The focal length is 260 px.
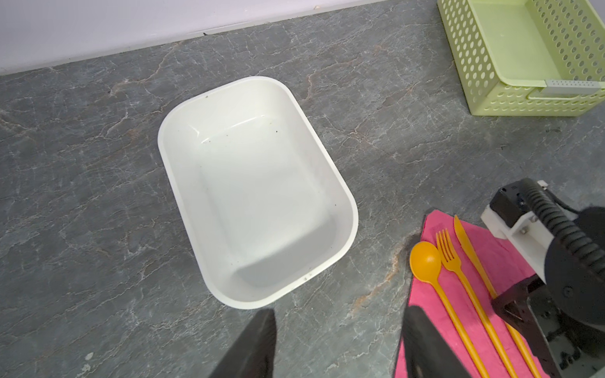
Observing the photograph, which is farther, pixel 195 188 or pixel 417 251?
pixel 195 188

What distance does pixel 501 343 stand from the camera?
0.280 metres

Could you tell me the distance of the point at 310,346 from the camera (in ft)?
0.973

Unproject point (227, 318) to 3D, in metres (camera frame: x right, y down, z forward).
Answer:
(-0.080, 0.133, 0.312)

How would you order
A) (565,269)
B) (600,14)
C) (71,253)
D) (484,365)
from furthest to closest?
1. (600,14)
2. (71,253)
3. (484,365)
4. (565,269)

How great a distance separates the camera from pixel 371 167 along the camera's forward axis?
1.197ft

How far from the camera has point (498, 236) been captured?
24.7 cm

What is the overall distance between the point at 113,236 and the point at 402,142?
39.5 cm

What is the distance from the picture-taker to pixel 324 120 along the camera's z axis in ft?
1.302

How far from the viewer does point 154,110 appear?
0.417m

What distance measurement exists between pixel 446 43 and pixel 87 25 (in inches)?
23.62

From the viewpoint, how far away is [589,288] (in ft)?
0.405

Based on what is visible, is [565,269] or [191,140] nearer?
[565,269]

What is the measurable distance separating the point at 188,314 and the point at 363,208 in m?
0.233

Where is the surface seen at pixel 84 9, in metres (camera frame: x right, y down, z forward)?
(-0.323, -0.253, 0.428)

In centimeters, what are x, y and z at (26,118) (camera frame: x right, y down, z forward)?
(-38.5, -9.5, 42.1)

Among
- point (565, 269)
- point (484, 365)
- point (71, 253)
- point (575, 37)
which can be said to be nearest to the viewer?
point (565, 269)

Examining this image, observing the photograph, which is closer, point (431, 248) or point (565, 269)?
point (565, 269)

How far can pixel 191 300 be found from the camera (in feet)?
1.053

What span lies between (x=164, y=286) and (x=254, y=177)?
15.4 cm

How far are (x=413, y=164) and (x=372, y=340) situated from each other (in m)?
0.219

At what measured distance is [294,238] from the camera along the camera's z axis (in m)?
0.333

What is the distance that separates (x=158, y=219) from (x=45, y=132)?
0.215m
